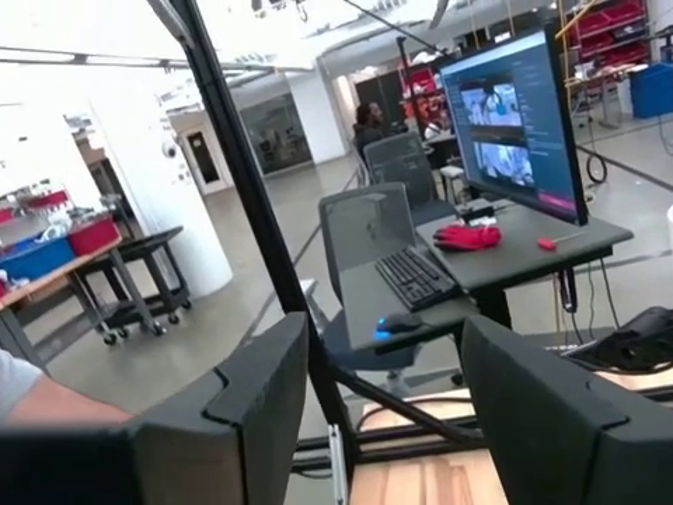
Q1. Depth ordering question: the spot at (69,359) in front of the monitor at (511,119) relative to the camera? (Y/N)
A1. N.

